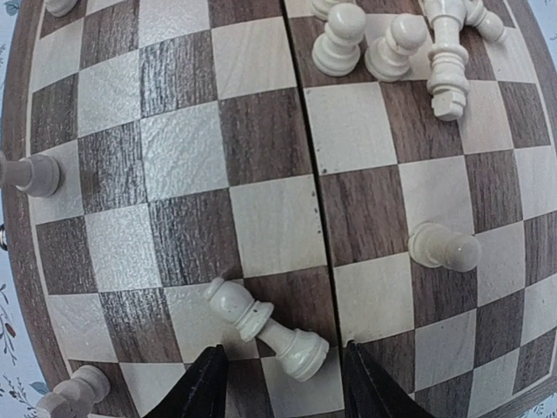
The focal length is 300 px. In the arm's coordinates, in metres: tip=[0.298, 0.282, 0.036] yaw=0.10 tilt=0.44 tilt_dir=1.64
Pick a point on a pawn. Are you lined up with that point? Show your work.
Pawn: pixel (300, 350)
Going straight down, the gripper lands at: (283, 358)
Gap right in the picture ~ 0.006 m
Gap up in the picture ~ 0.007 m
Picture right, in the arm's axes = (cos(yaw), sin(yaw)) = (cos(0.10), sin(0.10)) = (0.995, 0.100)
Picture up, in the arm's axes = (-sin(yaw), cos(yaw)) = (-0.100, 0.995)
Move = gap right * picture right + gap up * picture up = 0.006 * (0.995, 0.100) + 0.007 * (-0.100, 0.995) = (0.005, 0.008) m
New position = tip + move = (0.298, 0.282) + (0.005, 0.008) = (0.303, 0.290) m
Length of the move = sqrt(0.005**2 + 0.008**2) = 0.009 m
Lined up (within 0.02 m)? 0.009 < 0.02, so yes
